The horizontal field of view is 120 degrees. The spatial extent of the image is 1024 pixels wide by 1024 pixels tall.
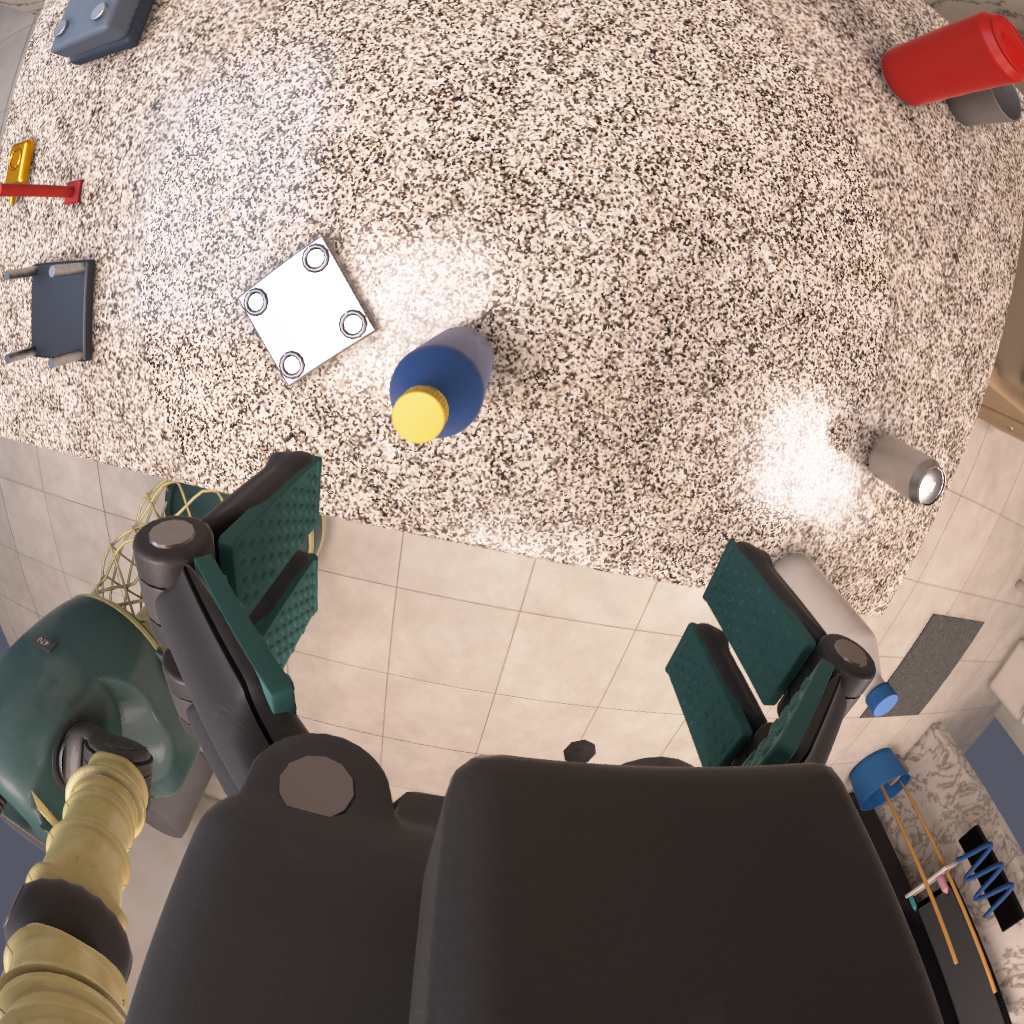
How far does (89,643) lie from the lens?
0.651m

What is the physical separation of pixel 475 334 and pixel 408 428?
8.69 inches

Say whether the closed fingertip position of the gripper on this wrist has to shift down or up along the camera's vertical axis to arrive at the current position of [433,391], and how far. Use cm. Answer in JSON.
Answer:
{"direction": "up", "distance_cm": 9.4}

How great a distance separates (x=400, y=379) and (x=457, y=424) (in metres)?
0.053

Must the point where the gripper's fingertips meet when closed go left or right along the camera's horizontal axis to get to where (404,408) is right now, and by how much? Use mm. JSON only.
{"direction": "left", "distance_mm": 67}

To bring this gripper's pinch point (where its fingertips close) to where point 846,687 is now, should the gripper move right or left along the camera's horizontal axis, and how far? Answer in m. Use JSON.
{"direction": "right", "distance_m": 0.069}

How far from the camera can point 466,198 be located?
447 mm

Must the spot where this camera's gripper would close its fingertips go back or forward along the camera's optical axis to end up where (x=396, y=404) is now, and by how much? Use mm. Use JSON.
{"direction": "forward", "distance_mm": 155}

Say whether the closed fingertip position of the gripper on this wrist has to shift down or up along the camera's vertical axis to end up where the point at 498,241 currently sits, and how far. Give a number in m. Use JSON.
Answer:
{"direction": "up", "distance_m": 0.309}

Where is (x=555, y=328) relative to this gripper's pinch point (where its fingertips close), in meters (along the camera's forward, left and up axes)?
(0.377, -0.047, 0.221)

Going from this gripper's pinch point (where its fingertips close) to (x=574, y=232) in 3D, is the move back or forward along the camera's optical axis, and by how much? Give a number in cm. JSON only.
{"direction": "forward", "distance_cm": 32.9}

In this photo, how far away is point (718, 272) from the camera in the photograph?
1.564 feet

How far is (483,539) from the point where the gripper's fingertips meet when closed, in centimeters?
49.6

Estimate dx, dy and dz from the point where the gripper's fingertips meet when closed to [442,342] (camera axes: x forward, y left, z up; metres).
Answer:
(0.224, 0.055, 0.149)

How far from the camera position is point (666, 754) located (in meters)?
2.144

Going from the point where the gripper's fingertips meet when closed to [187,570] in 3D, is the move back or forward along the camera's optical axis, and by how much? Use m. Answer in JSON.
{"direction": "back", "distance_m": 0.067}

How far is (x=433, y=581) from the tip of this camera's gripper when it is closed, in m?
1.583

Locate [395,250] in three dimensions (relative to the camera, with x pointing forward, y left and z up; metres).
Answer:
(0.472, 0.128, 0.286)

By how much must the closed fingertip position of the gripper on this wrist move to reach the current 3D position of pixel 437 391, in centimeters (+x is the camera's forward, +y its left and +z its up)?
(16.9, 4.9, 9.6)

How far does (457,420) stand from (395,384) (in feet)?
0.176
